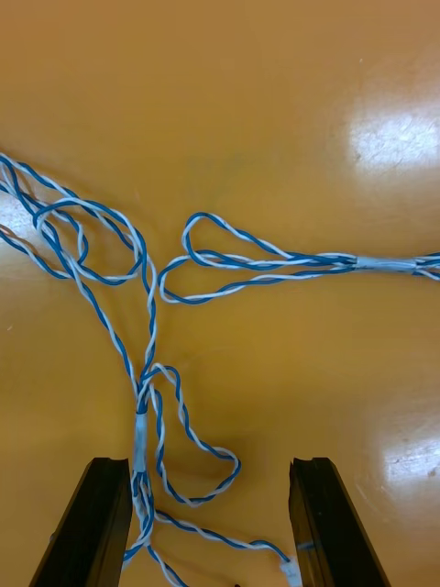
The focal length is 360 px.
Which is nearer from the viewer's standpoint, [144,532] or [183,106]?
[183,106]

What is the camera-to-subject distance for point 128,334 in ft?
0.376

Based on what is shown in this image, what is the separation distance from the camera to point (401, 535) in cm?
13.2

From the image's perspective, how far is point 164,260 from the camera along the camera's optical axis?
11.0 cm

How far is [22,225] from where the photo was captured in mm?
107

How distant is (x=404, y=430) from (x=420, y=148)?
92mm

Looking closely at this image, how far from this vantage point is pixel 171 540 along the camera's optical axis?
12.9 centimetres

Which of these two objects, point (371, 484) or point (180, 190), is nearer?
point (180, 190)

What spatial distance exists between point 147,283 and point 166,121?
47 millimetres

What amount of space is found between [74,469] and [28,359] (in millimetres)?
42

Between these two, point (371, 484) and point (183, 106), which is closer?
point (183, 106)

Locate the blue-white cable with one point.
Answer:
[140, 431]

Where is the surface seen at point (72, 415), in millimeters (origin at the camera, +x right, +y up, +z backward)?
(-46, -41, -120)

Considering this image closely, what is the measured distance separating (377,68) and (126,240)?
8.8cm

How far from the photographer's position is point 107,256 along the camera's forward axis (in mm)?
109

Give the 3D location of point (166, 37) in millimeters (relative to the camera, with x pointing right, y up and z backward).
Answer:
(-13, 71, -99)

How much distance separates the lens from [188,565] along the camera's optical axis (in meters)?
0.131

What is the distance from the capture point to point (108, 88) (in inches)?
3.97
